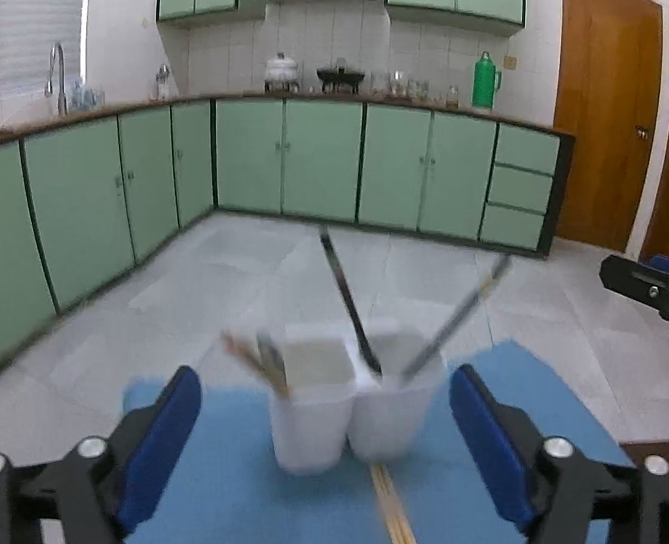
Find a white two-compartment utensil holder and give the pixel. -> <344, 407>
